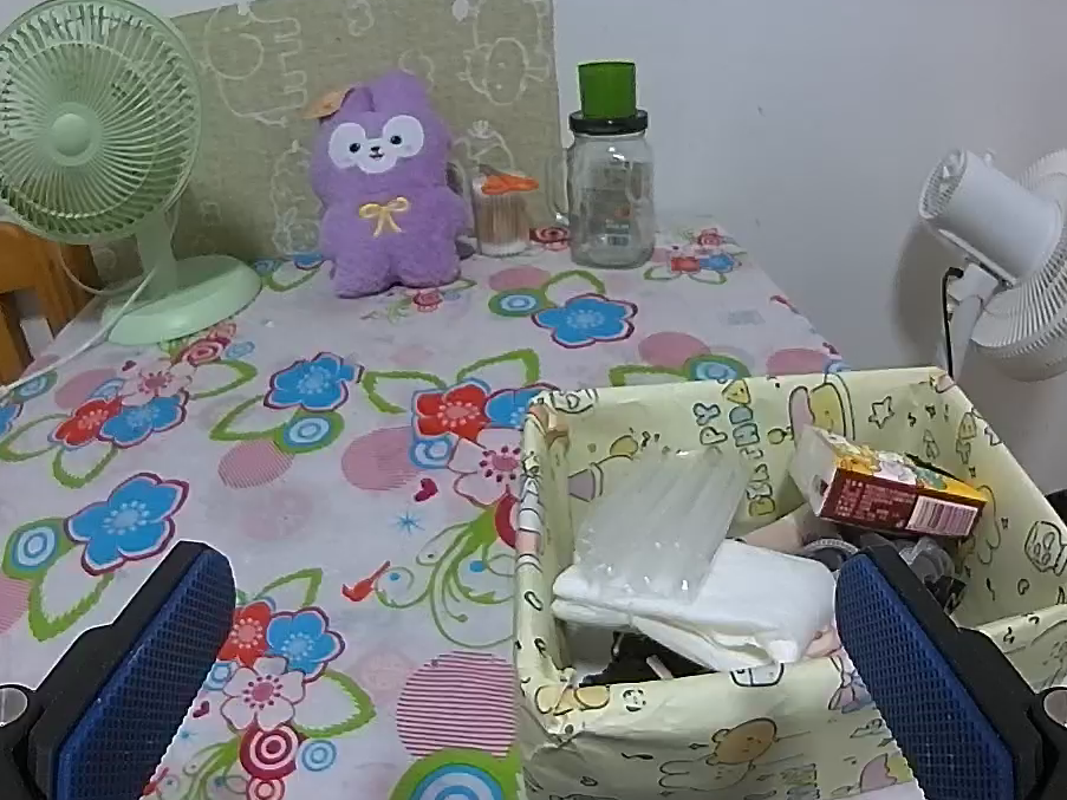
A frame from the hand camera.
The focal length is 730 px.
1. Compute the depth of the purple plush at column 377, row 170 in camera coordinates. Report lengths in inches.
25.5
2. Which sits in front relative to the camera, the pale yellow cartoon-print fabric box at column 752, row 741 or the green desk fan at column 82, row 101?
pale yellow cartoon-print fabric box
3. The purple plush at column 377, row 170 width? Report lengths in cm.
12.4
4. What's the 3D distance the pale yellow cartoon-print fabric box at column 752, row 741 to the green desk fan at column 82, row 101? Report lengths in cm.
59.6
